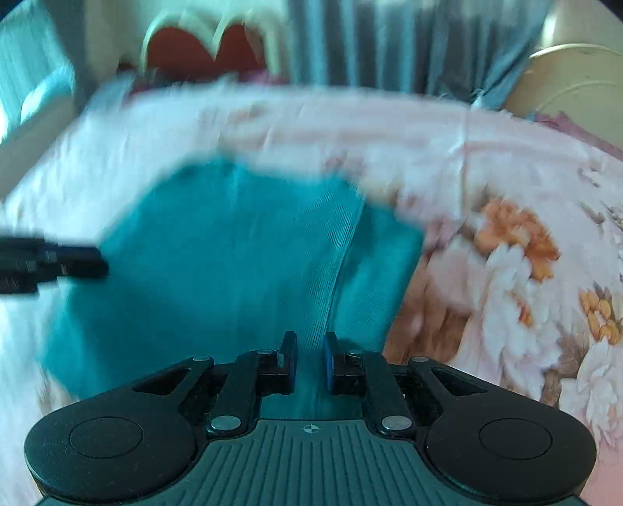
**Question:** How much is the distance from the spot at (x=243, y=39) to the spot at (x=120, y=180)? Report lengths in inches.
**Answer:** 57.3

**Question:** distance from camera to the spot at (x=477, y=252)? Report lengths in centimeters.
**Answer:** 20.0

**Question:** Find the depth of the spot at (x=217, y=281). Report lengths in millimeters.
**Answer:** 187

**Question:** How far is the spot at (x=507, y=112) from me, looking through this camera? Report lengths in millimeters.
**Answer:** 1044

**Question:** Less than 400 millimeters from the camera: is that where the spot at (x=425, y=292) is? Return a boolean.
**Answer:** true

